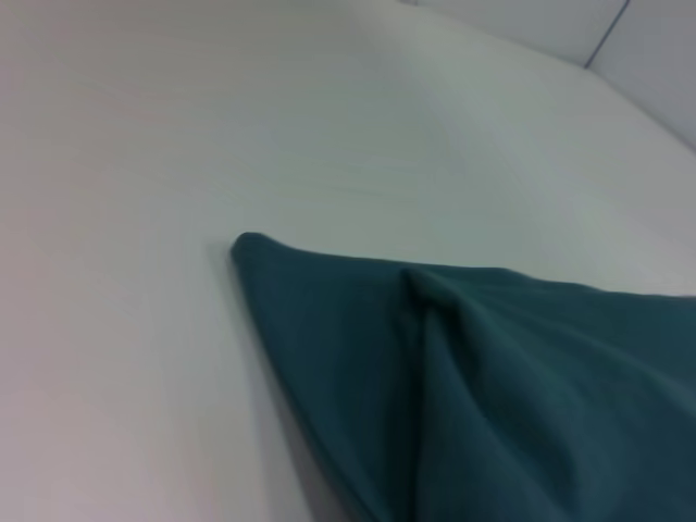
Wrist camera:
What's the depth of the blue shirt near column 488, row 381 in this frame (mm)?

295 millimetres

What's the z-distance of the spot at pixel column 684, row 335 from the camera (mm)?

471 millimetres

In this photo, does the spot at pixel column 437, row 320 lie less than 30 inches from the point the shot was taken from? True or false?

true

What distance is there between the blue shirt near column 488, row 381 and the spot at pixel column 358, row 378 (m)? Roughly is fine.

0.06 metres

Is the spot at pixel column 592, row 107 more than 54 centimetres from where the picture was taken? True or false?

true

